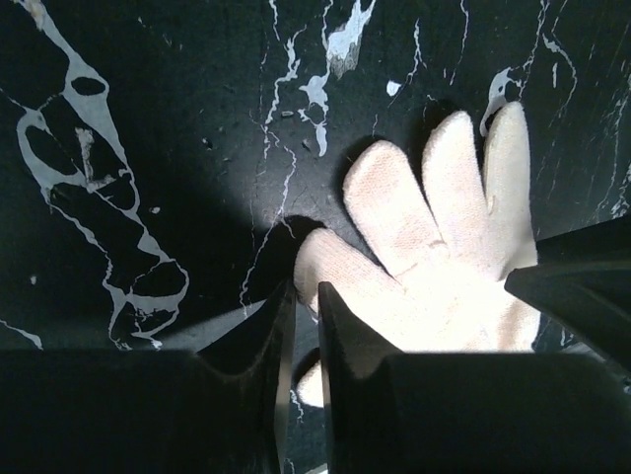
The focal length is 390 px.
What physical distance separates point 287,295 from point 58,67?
8.7 centimetres

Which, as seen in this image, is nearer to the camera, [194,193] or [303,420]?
[194,193]

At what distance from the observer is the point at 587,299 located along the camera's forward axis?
0.564 ft

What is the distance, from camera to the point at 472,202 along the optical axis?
0.17 meters

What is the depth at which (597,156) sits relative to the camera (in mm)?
216

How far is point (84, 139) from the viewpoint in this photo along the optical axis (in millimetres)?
103

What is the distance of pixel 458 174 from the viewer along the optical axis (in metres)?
0.16

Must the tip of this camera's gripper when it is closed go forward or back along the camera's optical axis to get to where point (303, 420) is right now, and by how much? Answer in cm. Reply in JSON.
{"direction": "forward", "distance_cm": 4.2}

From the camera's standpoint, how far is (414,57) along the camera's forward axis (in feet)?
0.45

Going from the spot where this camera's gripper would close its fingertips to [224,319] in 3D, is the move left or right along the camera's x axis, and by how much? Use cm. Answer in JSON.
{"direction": "left", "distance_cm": 3.1}

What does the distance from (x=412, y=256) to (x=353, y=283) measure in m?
0.03

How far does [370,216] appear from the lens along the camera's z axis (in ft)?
0.50

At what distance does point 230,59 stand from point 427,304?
0.14m

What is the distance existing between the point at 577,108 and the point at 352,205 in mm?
137

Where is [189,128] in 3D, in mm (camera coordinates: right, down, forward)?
(-35, -33, 114)

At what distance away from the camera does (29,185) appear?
4.00 inches

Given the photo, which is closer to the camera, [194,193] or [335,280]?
[194,193]

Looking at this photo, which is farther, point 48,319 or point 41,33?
point 48,319

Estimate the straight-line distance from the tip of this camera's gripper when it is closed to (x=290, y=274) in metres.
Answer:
0.009

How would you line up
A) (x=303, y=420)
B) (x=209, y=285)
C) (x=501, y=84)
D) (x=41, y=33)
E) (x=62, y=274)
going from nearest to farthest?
(x=41, y=33) → (x=62, y=274) → (x=209, y=285) → (x=501, y=84) → (x=303, y=420)

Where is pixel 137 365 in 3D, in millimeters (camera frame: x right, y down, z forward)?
(-15, 11, 33)

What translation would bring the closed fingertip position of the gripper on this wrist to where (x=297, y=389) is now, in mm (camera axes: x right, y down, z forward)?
(-4, 50, 30)

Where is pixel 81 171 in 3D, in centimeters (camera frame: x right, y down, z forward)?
(-6.3, -1.9, 10.6)

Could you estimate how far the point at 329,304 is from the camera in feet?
0.37

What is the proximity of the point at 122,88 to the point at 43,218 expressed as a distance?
0.04m

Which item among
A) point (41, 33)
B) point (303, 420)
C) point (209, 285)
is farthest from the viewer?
point (303, 420)

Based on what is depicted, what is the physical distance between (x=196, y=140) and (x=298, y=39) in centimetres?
4.4
